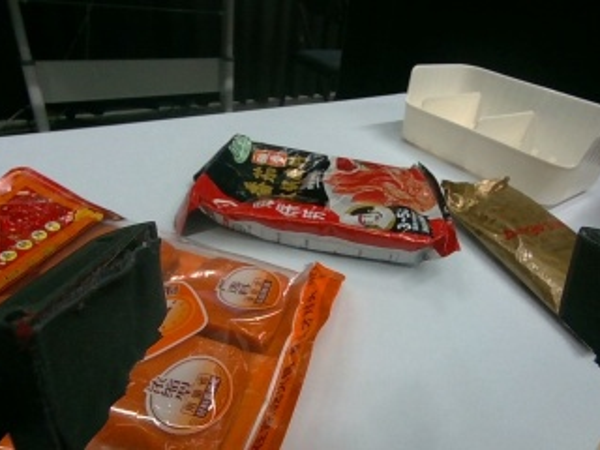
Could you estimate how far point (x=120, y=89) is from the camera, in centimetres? 167.8 cm.
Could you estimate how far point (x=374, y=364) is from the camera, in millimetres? 225 mm.
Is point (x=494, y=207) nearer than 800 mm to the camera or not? Yes.
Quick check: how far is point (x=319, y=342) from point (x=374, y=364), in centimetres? 3.3 cm.
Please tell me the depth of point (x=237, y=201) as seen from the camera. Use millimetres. 328 mm.
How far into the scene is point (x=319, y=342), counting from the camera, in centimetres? 23.5 cm.
